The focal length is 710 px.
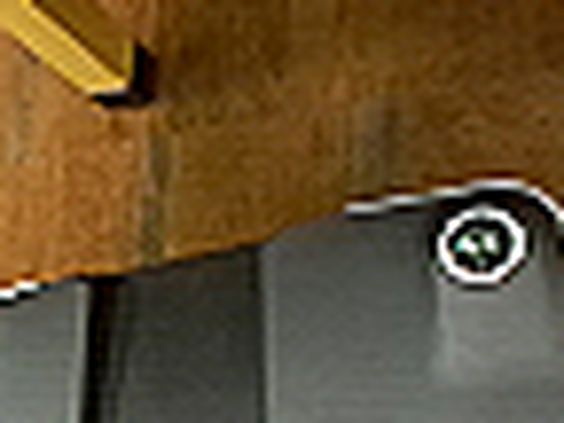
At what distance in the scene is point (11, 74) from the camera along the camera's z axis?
123.5cm

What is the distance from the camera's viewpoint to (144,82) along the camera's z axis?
3.539 feet

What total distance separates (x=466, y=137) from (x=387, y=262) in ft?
1.14

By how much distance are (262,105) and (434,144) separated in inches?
9.34

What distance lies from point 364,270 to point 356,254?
0.049ft

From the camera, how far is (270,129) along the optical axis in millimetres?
972

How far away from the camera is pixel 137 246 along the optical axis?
100.0 cm

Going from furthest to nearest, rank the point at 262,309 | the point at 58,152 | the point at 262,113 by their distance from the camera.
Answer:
the point at 58,152
the point at 262,113
the point at 262,309

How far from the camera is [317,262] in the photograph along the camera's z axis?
58.8 centimetres

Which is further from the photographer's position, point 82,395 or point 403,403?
point 82,395

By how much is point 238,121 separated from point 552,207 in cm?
53.6

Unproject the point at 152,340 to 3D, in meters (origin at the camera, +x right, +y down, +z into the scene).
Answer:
(-0.123, 0.124, 0.665)

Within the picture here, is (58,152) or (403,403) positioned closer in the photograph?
(403,403)

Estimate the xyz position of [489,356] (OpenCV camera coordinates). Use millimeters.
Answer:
(137, 99, 508)

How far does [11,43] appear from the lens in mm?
1258

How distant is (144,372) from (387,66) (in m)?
0.50

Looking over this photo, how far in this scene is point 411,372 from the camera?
0.52 meters

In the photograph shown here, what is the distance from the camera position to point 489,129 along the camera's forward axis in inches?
33.83

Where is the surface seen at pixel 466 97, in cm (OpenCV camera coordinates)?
(20.3, -12.8, 88.2)

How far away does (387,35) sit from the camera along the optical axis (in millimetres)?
948

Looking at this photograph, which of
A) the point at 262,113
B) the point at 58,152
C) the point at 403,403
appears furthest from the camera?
the point at 58,152

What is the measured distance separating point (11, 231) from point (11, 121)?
209 millimetres

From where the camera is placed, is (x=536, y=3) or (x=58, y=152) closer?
(x=536, y=3)
